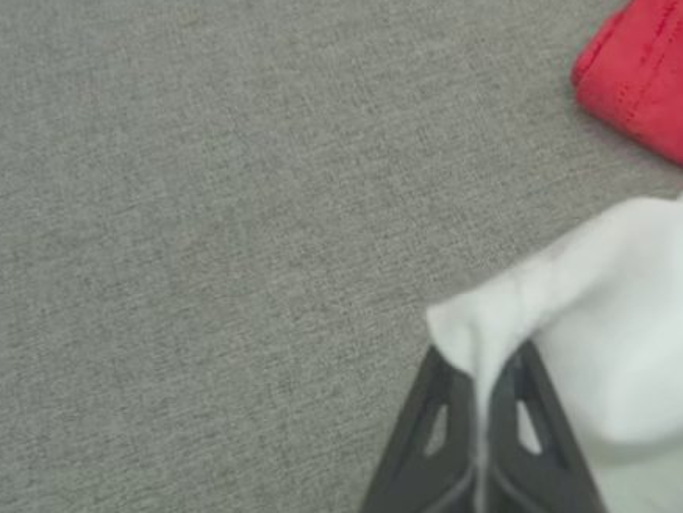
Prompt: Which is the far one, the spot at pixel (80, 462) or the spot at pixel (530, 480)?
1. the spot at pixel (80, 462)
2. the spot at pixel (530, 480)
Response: 1.

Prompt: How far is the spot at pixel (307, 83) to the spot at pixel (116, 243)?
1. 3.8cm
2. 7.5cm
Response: 2.

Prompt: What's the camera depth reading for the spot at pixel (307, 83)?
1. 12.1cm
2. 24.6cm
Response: 2.

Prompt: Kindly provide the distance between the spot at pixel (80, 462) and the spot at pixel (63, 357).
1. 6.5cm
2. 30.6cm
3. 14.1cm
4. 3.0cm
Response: 4.

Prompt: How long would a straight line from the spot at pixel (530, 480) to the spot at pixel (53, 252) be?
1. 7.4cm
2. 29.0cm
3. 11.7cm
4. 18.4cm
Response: 4.

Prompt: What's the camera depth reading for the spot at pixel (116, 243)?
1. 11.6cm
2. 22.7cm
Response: 2.

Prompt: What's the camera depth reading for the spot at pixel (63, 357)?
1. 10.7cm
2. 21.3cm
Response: 2.

